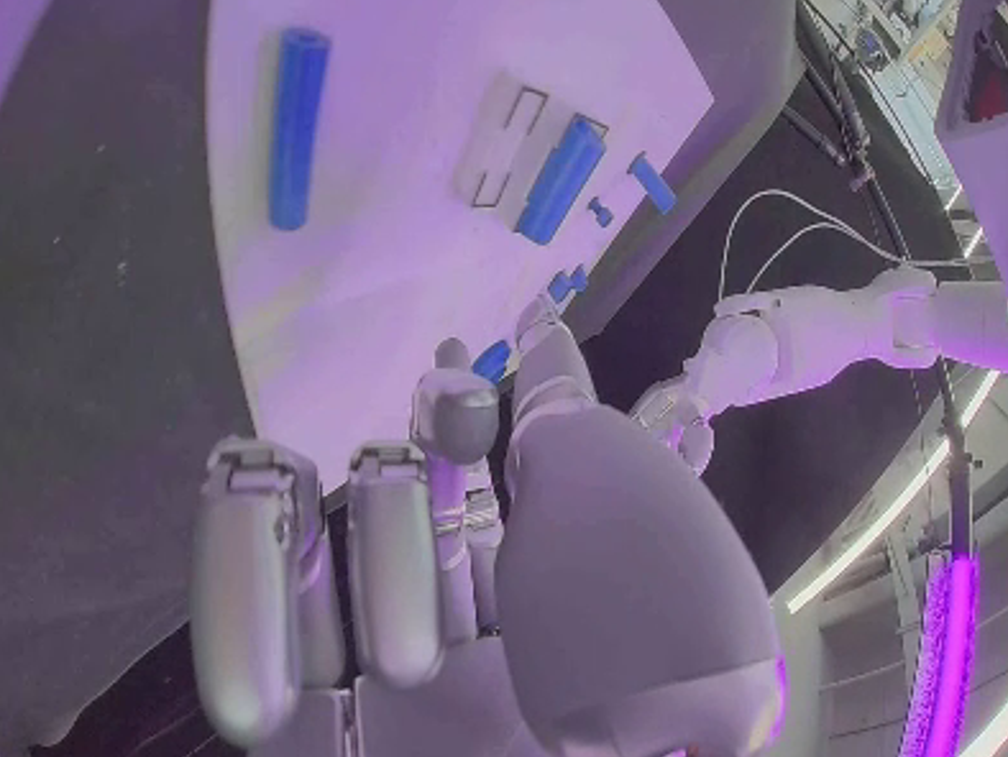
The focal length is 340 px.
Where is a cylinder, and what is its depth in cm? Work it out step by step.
Location: (564, 175)
Edges: (525, 237), (595, 124)
Span in the image = sqrt((595 - 525)**2 + (237 - 124)**2) = 133 px
Physical span ~ 6.6 cm
Depth = focal length * physical span / span in the image = 340 * 6.6 / 133 = 16.9 cm
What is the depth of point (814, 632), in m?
1.925
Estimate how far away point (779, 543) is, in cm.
97.1
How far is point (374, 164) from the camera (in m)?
0.113
